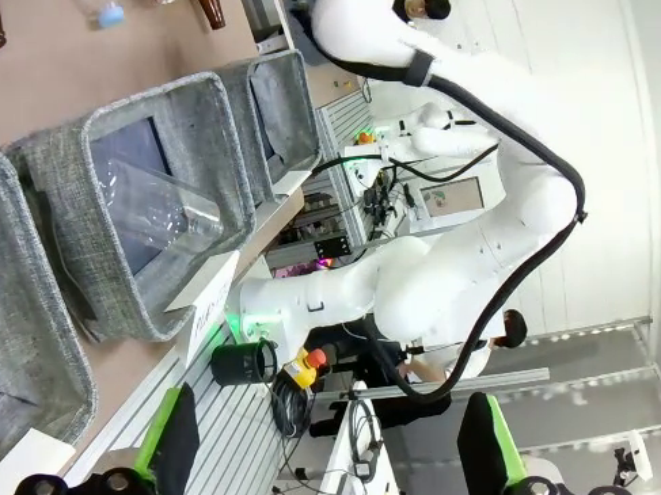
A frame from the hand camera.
1. Find out if the point at <425, 316> is farther than 200 cm from the camera
(Y/N)
N
2. Find out if the point at <2, 247> is farther than 15 cm from the camera
(Y/N)
Y
3. Find out if the point at <18, 91> is farther than 20 cm from the camera
(Y/N)
Y
